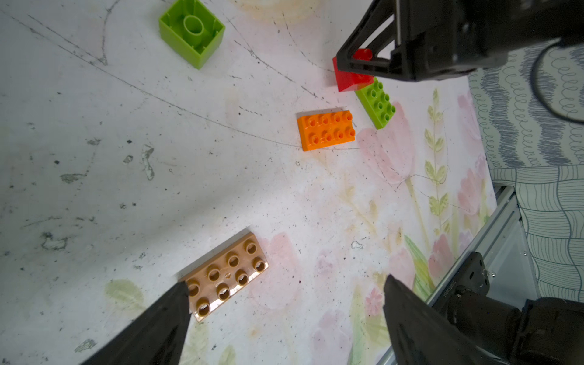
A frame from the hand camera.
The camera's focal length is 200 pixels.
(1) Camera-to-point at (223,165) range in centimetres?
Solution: 17 centimeters.
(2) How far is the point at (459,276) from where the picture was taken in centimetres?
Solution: 32 centimeters.
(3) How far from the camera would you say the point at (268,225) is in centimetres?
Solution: 19 centimeters.
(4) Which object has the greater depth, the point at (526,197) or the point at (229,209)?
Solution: The point at (526,197).
